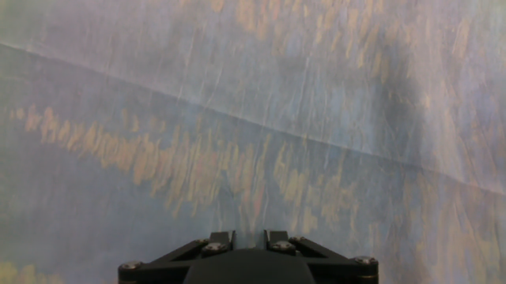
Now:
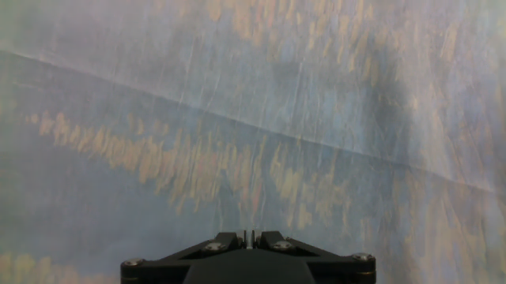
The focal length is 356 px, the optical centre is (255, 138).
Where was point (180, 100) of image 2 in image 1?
[179, 95]
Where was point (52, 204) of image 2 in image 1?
[38, 206]
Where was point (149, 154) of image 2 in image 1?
[144, 152]
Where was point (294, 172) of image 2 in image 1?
[299, 173]
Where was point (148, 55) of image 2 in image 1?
[144, 47]
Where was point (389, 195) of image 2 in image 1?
[399, 198]
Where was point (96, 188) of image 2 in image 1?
[86, 190]
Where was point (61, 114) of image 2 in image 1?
[49, 109]
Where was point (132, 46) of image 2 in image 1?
[128, 36]
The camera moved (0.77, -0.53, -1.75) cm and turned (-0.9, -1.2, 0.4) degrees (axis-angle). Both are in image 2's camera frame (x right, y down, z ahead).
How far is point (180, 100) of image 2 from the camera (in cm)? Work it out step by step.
Match in image 1: (179, 95)
Lens distortion: small
Without the rotation = (179, 95) rotated by (0.9, 1.2, -0.4) degrees = (186, 90)
Parallax in y = 90 − 100 = -10 px
Pixels from centre = 90 − 138 = -48 px
Depth = (focal length × move down − pixels from centre × move ahead) / parallax = (356 × (-0.53) − (-48) × (-1.75)) / (-10) = (-188.68 − 84) / (-10) = -272.68 / (-10) = 27.3 cm
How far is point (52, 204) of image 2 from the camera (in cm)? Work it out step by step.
Match in image 1: (38, 206)
Lens distortion: small
Without the rotation = (38, 206) rotated by (0.9, 1.2, -0.4) degrees = (49, 201)
Parallax in x = 49 − 52 = -3 px, too small to triangulate
Estimated depth ≈ 26.9 cm
